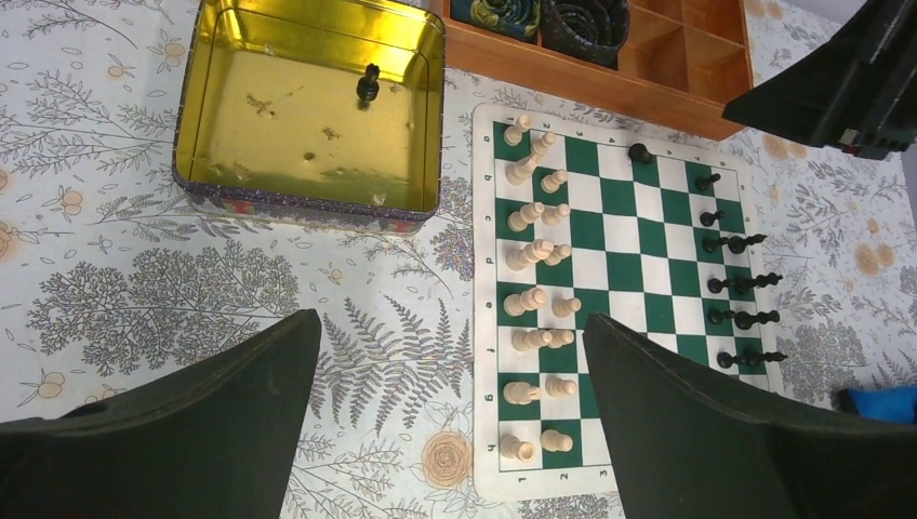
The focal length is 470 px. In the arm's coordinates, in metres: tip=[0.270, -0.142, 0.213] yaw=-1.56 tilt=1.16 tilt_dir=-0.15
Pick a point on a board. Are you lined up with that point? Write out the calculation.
Board: at (638, 269)
Spot straight below the gripper: (362, 359)
Gap right in the picture ≈ 0.253 m
Gap up in the picture ≈ 0.087 m
Picture right, in the arm's axes = (cos(yaw), sin(yaw)) = (cos(-1.56), sin(-1.56)) = (0.011, -1.000)
Picture up, in the arm's axes = (-sin(yaw), cos(yaw)) = (1.000, 0.011)
Move = gap right * picture right + gap up * picture up = 0.253 * (0.011, -1.000) + 0.087 * (1.000, 0.011) = (0.090, -0.252) m
Target = tip + move = (0.270, -0.142) + (0.090, -0.252) = (0.360, -0.394) m
Length of the move = sqrt(0.090^2 + (-0.252)^2) = 0.268 m
Lined up (within 0.02 m)? 0.268 >= 0.02, so no
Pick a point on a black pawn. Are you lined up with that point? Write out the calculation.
Black pawn: at (638, 154)
Spot straight below the gripper: (362, 359)
Gap right in the picture ≈ 0.260 m
Gap up in the picture ≈ 0.206 m
Picture right, in the arm's axes = (cos(yaw), sin(yaw)) = (cos(-1.56), sin(-1.56)) = (0.011, -1.000)
Picture up, in the arm's axes = (-sin(yaw), cos(yaw)) = (1.000, 0.011)
Move = gap right * picture right + gap up * picture up = 0.260 * (0.011, -1.000) + 0.206 * (1.000, 0.011) = (0.209, -0.258) m
Target = tip + move = (0.270, -0.142) + (0.209, -0.258) = (0.479, -0.400) m
Length of the move = sqrt(0.209^2 + (-0.258)^2) = 0.332 m
Lined up (within 0.02 m)? 0.332 >= 0.02, so no
